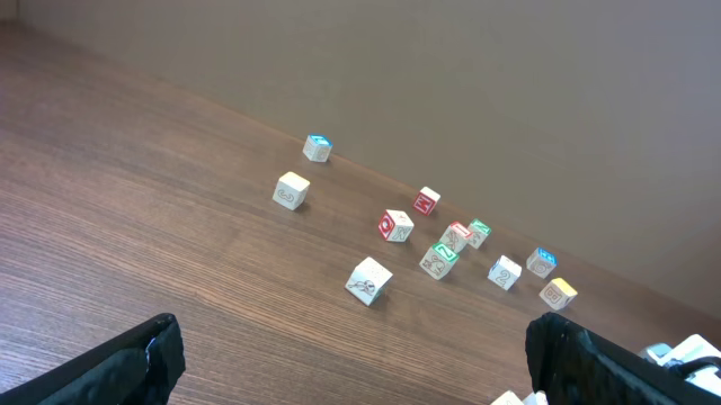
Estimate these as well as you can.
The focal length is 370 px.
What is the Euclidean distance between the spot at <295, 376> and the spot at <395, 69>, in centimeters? around 44.5 cm
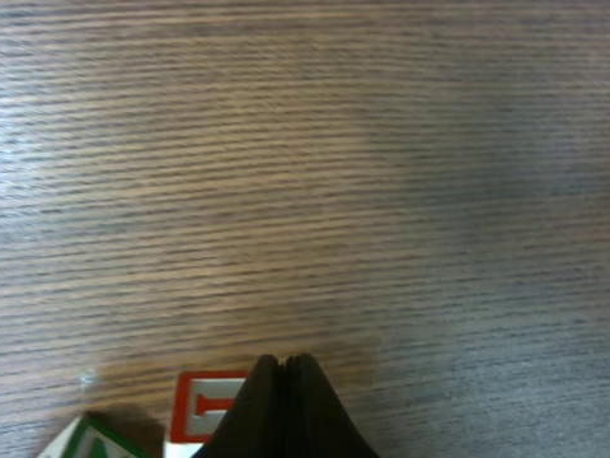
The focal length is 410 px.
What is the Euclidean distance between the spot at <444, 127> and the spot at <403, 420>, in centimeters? around 9.7 cm
